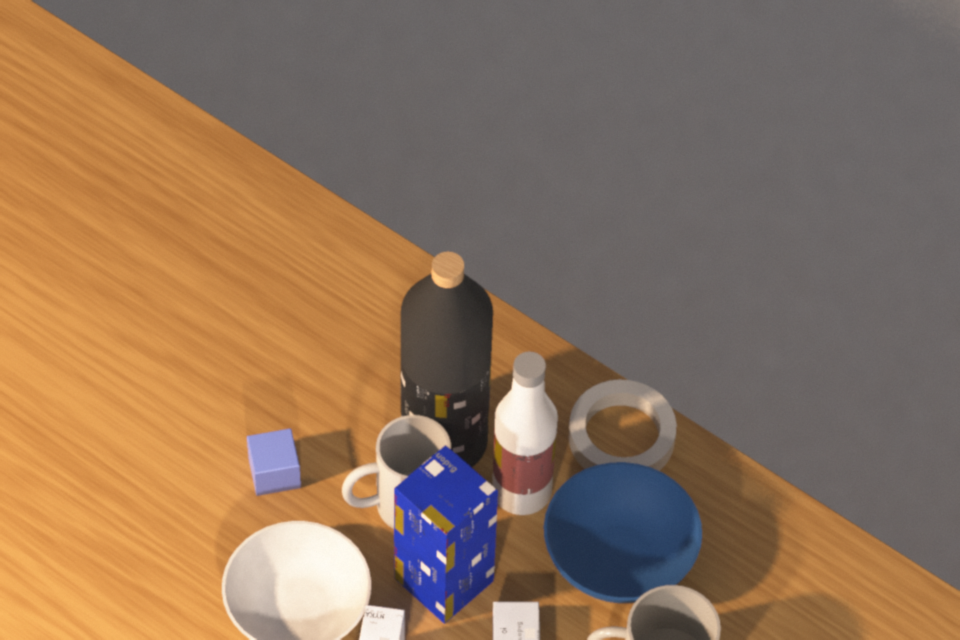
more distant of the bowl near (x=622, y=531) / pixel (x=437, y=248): Pixel (x=437, y=248).
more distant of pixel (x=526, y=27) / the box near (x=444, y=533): Pixel (x=526, y=27).
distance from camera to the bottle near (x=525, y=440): 304 centimetres.
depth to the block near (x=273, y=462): 314 centimetres.
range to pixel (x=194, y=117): 342 centimetres.
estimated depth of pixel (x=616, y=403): 323 centimetres.
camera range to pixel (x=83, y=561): 312 centimetres.
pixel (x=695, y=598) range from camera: 302 centimetres.
